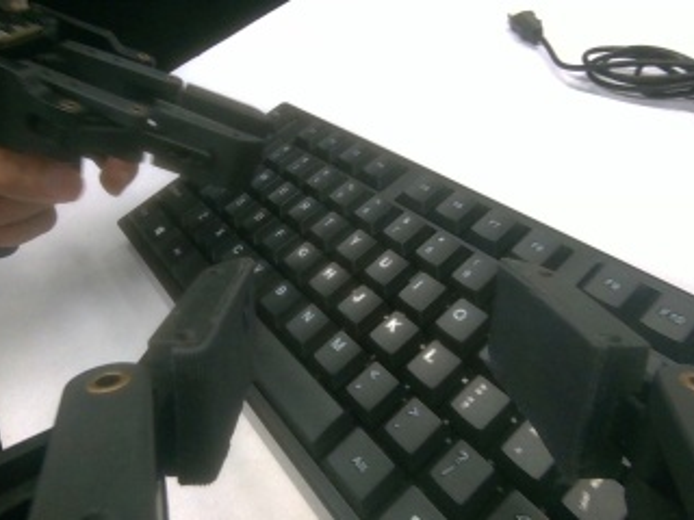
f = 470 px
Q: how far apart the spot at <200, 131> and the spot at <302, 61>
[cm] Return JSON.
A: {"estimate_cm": 22.7}
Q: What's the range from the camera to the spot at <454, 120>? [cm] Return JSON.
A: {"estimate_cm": 27.6}
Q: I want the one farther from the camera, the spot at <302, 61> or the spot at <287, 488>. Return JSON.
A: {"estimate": "spot at <302, 61>"}
